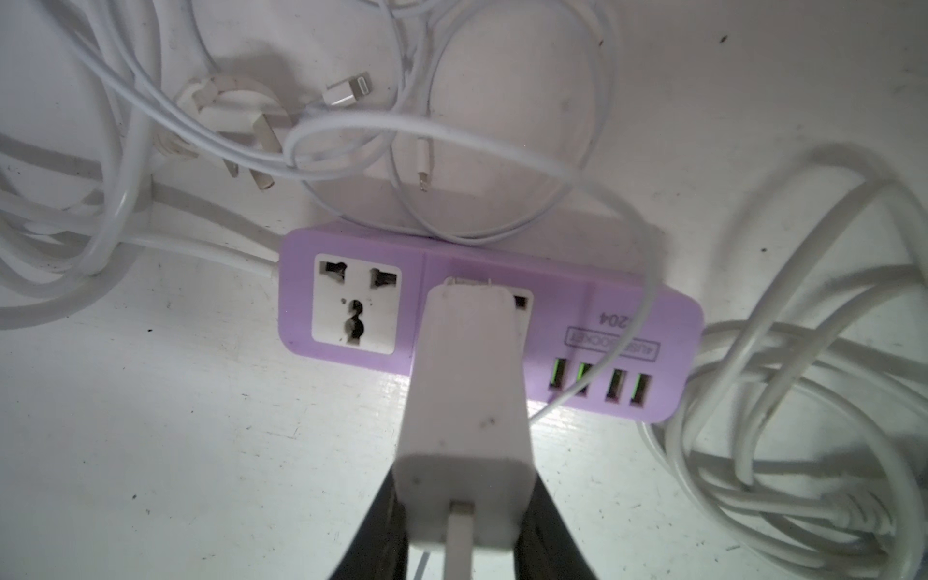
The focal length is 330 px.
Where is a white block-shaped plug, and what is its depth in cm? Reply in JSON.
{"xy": [465, 460], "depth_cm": 6.3}
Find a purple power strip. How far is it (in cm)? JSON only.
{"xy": [587, 298], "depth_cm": 11.9}
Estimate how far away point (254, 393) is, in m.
0.17
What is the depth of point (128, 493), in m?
0.20
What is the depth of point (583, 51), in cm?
12.5
